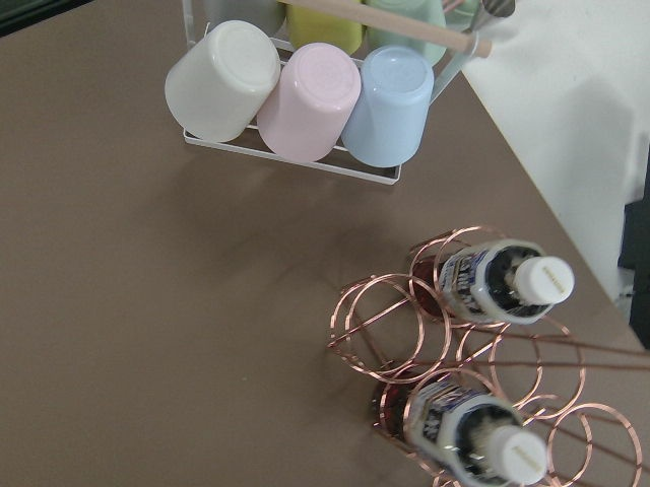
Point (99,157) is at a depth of 47 centimetres.
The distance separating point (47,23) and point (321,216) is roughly 34 centimetres.
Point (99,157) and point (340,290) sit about 28 centimetres from each other.
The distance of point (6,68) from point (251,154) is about 25 centimetres.
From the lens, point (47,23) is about 48 centimetres away.
